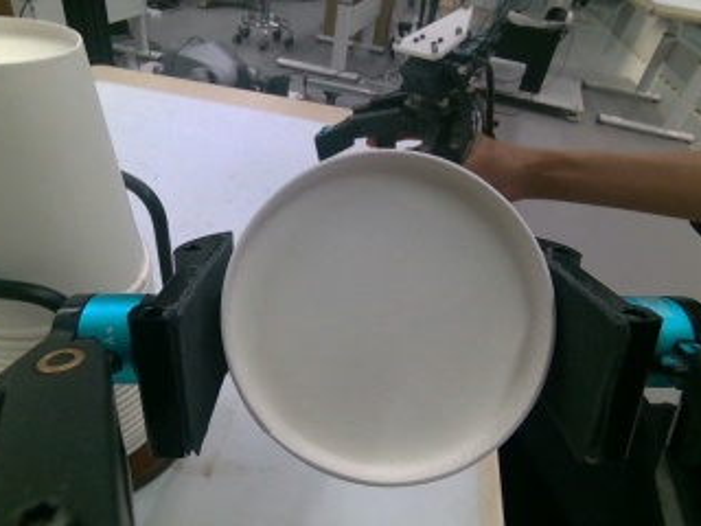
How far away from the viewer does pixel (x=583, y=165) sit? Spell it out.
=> forty-four centimetres
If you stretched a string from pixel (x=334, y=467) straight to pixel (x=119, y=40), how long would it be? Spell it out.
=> two hundred ninety-five centimetres
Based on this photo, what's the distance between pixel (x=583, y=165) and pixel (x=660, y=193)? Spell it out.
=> seven centimetres
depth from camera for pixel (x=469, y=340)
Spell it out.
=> eight centimetres
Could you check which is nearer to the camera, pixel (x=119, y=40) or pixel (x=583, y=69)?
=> pixel (x=119, y=40)
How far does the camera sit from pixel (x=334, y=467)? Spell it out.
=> eight centimetres
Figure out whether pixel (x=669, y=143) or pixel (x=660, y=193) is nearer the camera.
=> pixel (x=660, y=193)
